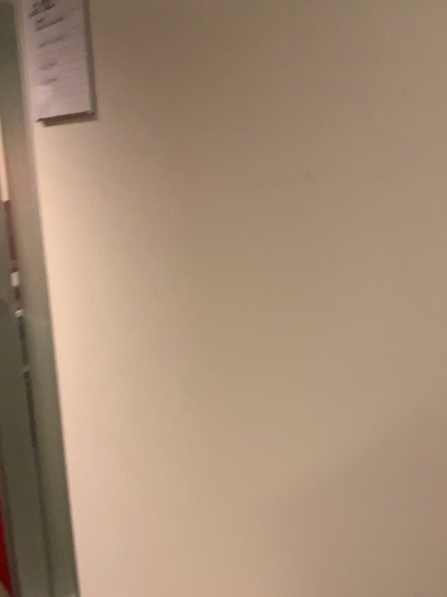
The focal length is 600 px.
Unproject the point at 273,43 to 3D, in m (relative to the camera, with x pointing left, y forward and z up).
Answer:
(-0.05, 0.63, 0.27)

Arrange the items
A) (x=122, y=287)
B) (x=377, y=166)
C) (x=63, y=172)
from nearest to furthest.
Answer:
(x=377, y=166) < (x=122, y=287) < (x=63, y=172)

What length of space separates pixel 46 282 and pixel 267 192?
2.46 ft

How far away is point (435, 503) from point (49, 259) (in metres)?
0.88

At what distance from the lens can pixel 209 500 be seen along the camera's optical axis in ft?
2.89

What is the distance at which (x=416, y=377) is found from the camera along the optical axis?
1.82 feet

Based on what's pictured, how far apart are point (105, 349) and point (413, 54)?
2.42 ft

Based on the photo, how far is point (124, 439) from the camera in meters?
1.07

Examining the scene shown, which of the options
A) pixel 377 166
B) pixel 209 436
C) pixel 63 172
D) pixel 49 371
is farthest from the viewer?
pixel 49 371

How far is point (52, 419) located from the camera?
1690 millimetres

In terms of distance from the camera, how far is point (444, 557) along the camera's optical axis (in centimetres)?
56

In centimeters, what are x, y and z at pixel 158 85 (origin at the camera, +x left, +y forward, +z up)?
(9, 80, 28)

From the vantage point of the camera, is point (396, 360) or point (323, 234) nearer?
point (396, 360)

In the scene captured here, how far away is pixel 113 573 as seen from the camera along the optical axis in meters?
1.22

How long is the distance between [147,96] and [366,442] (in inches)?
21.2

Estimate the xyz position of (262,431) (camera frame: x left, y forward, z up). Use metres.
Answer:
(-0.05, 0.75, -0.17)

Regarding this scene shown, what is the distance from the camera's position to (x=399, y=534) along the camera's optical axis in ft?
1.98

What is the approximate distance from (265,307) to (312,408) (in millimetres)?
129

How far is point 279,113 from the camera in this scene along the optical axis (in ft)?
2.09

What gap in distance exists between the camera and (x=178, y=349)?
875 mm

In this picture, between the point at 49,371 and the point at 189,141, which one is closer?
the point at 189,141

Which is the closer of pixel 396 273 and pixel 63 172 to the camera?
pixel 396 273

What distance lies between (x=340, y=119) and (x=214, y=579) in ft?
2.28
